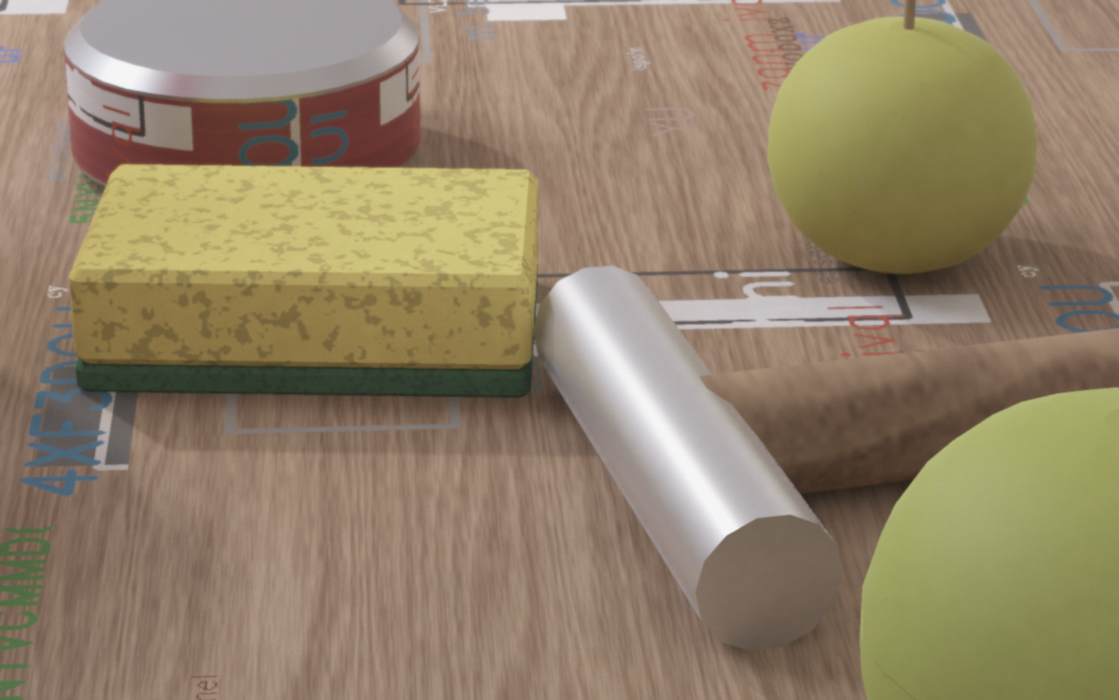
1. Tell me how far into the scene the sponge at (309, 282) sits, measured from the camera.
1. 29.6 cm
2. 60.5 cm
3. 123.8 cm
2
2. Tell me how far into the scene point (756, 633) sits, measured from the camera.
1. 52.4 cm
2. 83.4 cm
1
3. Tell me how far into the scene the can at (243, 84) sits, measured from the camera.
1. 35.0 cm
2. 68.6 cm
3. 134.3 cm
2
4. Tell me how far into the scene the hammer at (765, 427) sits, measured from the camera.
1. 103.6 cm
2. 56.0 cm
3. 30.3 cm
2
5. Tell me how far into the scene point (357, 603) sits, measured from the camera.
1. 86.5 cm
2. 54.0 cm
2
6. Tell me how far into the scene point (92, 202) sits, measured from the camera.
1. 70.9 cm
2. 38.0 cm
1
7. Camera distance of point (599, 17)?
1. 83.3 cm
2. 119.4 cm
1
